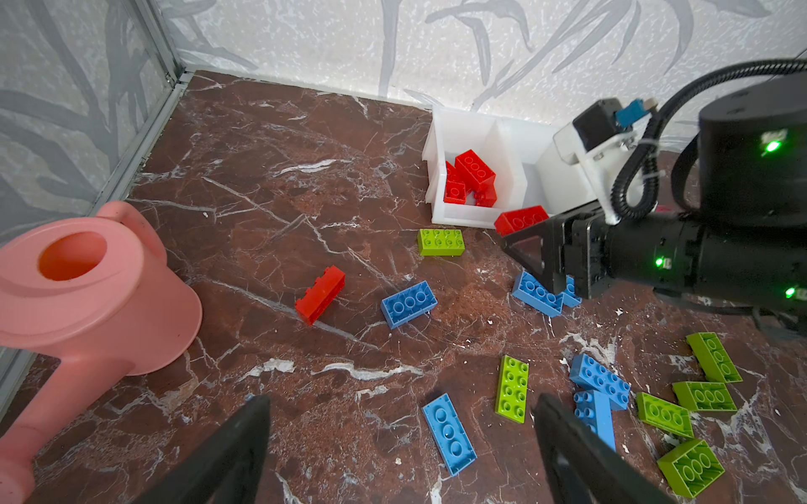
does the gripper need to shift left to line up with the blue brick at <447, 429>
nope
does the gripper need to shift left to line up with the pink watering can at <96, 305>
yep
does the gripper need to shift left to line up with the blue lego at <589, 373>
nope
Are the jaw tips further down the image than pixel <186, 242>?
Yep.
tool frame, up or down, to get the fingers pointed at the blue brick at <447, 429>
Move down.
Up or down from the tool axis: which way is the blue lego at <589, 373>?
The gripper should go down.
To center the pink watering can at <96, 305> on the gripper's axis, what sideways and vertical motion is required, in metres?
Move 0.211 m left and 0.033 m down.
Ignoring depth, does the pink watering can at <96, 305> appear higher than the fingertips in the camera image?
Yep.
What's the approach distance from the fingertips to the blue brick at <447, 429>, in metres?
Still 0.129 m.
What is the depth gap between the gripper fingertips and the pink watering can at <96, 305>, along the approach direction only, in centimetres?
10.2 cm more.
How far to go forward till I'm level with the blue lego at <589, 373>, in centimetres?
About 18.7 cm along the axis.
